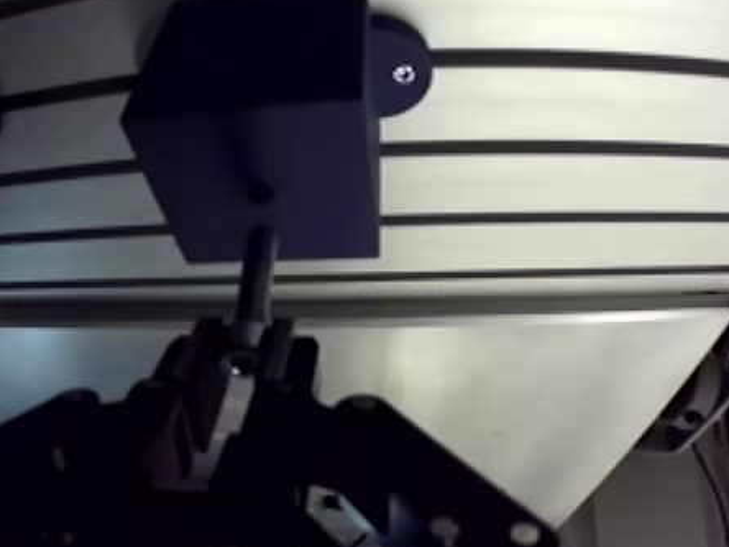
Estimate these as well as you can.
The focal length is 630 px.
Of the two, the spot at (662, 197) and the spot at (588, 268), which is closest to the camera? the spot at (662, 197)
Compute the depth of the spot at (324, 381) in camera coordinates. 456mm
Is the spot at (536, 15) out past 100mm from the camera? yes
